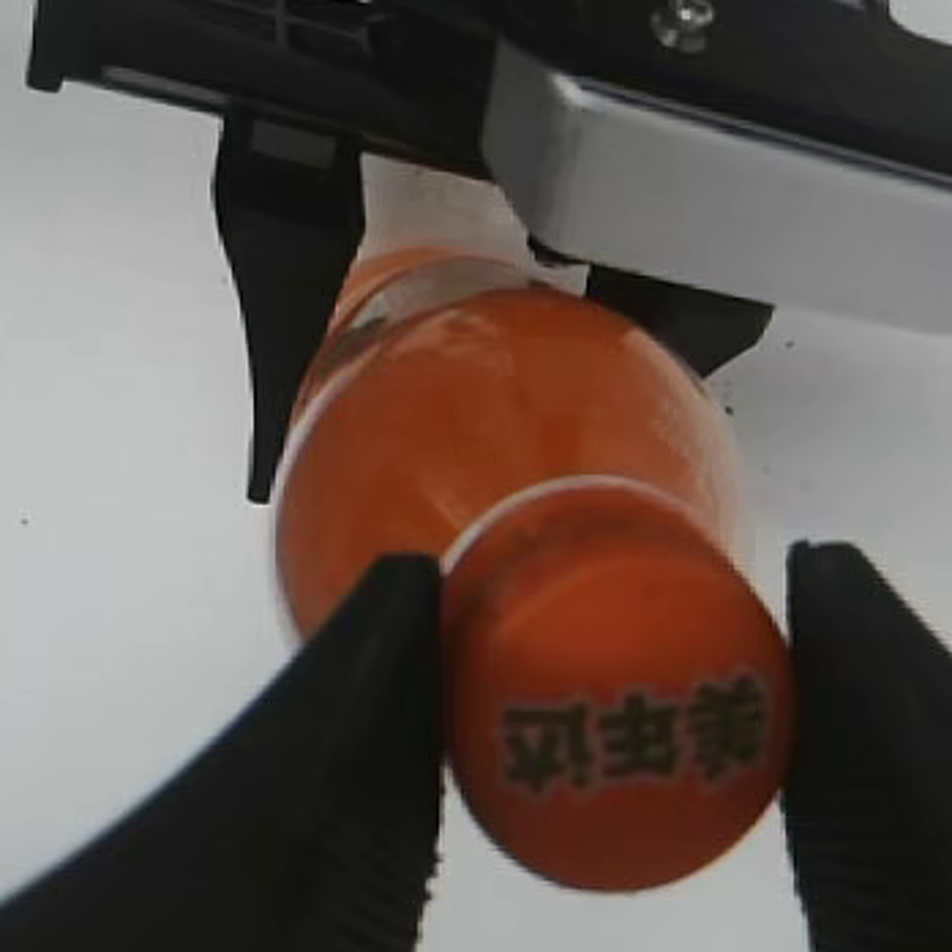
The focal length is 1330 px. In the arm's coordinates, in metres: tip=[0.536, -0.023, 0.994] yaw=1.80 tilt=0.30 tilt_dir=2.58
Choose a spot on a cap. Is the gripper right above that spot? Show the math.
Cap: pixel (612, 735)
Spot straight below the gripper: (619, 651)
Gap right in the image ≈ -0.002 m
Gap up in the image ≈ -0.007 m
Image right, in the arm's axes = (cos(yaw), sin(yaw)) = (cos(1.80), sin(1.80)) = (-0.227, 0.974)
Image up, in the arm's axes = (-sin(yaw), cos(yaw)) = (-0.974, -0.227)
Move = gap right × image right + gap up × image up = -0.002 × (-0.227, 0.974) + (-0.007) × (-0.974, -0.227) = (0.007, 0.000) m
Goal = tip + move = (0.536, -0.023) + (0.007, 0.000) = (0.543, -0.023) m
Length of the move = √(0.007² + 0.000²) = 0.007 m
Lined up (within 0.02 m)? 0.007 < 0.02, so yes
